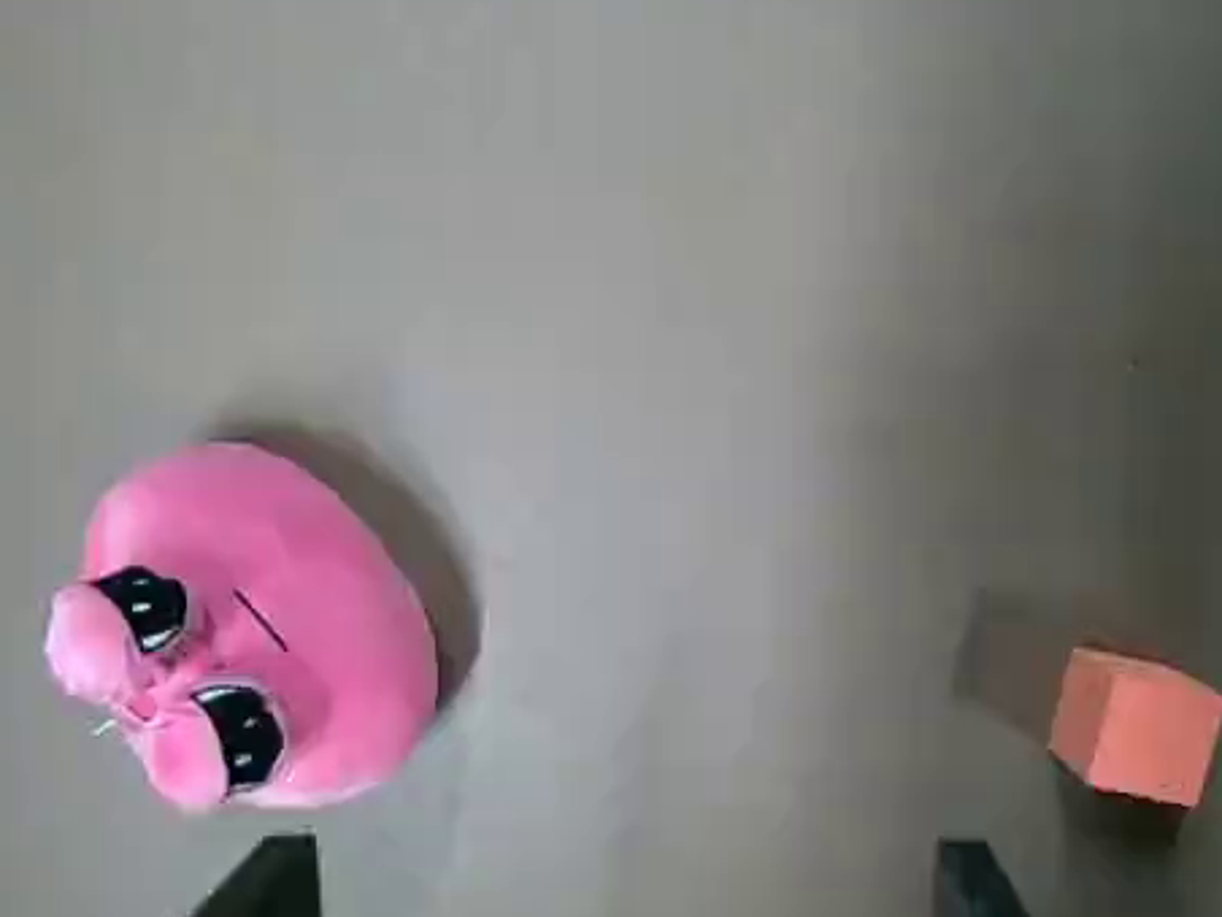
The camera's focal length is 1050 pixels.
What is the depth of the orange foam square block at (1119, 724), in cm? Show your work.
Real span: about 8.1 cm
Edge pixels: (1058, 709), (1213, 747)
Span in the image = sqrt((1213 - 1058)^2 + (747 - 709)^2) = 160 px
Distance from the camera = focal length * real span / span in the image = 1050 * 8.1 / 160 = 53.2 cm
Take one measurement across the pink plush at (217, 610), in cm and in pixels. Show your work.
Real span: about 19.3 cm
Edge pixels: (109, 493), (377, 784)
Span in the image = sqrt((377 - 109)^2 + (784 - 493)^2) = 396 px
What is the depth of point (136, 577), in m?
0.431
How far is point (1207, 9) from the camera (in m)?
0.554
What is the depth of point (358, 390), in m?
0.586
